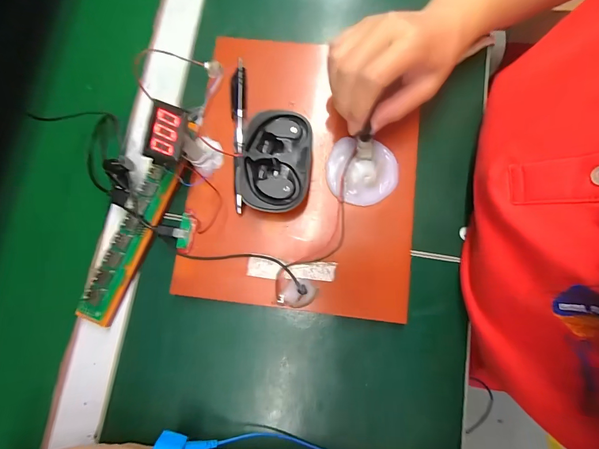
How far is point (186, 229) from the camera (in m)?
0.291
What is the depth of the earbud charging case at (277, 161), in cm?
28.8
